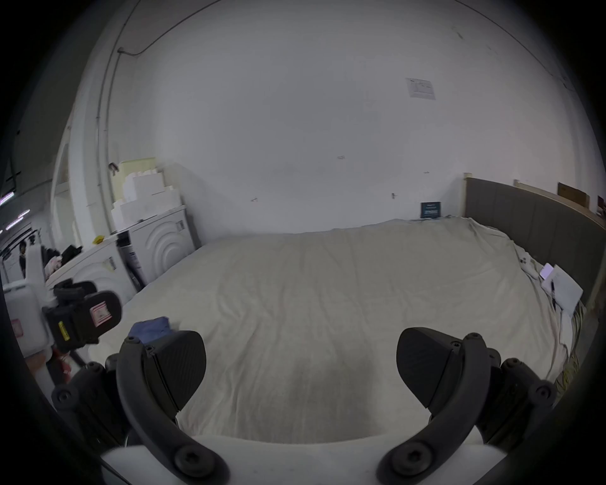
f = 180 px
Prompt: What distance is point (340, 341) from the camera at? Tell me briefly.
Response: From the lens, point (340, 341) is about 38.5 cm away.

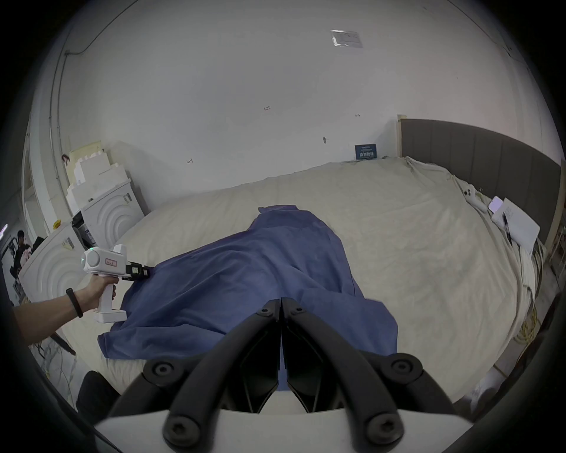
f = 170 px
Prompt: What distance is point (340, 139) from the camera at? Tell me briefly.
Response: From the lens, point (340, 139) is about 101.9 cm away.

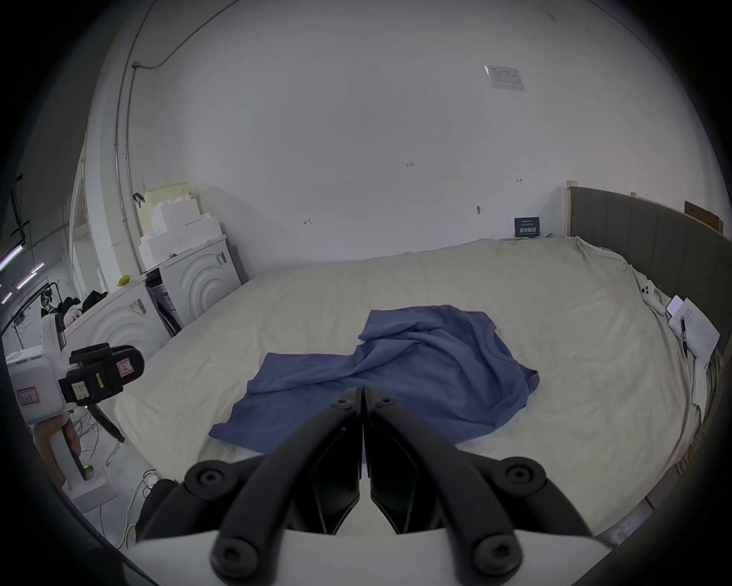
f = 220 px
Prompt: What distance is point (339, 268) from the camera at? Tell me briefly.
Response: From the lens, point (339, 268) is about 107.2 cm away.

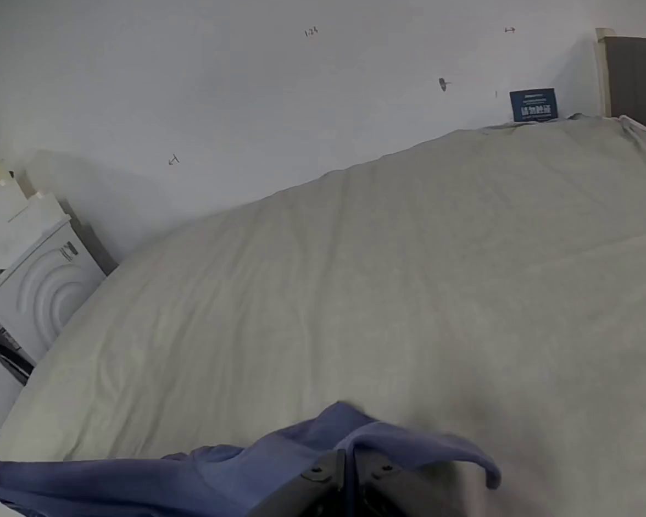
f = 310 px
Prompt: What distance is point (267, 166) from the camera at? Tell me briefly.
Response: From the lens, point (267, 166) is about 108.2 cm away.

